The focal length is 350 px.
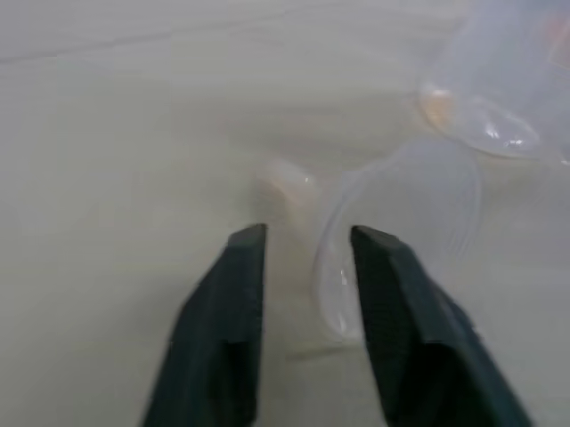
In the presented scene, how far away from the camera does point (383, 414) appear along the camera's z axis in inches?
2.95

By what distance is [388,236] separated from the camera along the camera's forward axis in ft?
0.28

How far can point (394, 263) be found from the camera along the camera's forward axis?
0.233ft

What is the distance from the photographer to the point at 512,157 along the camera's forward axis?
0.20 m

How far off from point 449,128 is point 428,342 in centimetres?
18.0

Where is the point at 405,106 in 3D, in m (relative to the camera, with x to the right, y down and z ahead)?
(0.074, -0.067, 0.213)

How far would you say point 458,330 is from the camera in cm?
6.0

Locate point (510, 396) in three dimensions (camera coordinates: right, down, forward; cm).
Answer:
(3.6, 2.9, 5.5)

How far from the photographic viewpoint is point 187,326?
6.3 cm

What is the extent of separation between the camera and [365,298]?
0.08m

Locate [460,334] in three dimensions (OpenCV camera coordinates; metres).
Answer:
(0.030, 0.021, 0.060)

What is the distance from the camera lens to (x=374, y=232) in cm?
8.8

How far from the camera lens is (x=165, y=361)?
5.9 cm
